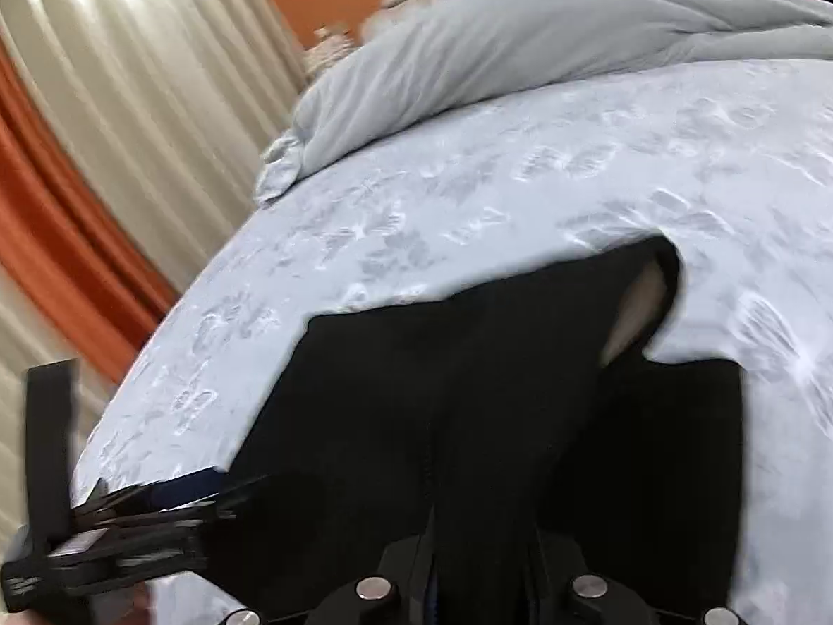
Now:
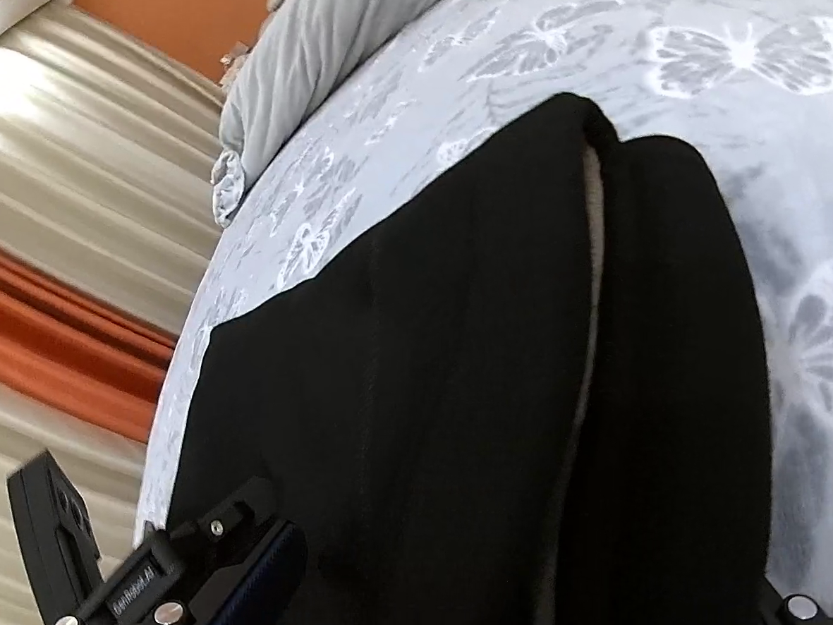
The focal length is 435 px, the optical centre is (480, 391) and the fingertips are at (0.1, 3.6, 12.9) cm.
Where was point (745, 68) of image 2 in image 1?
[798, 385]
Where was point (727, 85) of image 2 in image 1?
[779, 399]
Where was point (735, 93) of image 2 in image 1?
[780, 411]
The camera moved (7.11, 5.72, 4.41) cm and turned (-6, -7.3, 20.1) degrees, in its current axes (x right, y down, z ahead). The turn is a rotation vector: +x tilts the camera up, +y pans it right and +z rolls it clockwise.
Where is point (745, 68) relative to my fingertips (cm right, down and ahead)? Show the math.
In image 1: (798, 385)
Lens distortion: too large to triangulate
Depth ≈ 12.7 cm
Right of the camera ≈ 12.0 cm
Down from the camera ≈ -14.6 cm
Offset = (right, down, depth) − fingertips = (12.0, -14.6, 12.7) − (0.1, 3.6, 12.9) = (11.9, -18.2, -0.2) cm
Is that point where the fingertips would close? no
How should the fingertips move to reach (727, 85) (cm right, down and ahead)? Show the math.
In image 1: (779, 399)
Lens distortion: too large to triangulate
Depth ≈ 13.2 cm
Right of the camera ≈ 10.8 cm
Down from the camera ≈ -13.5 cm
Offset = (right, down, depth) − fingertips = (10.8, -13.5, 13.2) − (0.1, 3.6, 12.9) = (10.7, -17.1, 0.3) cm
Is that point where the fingertips would close? no
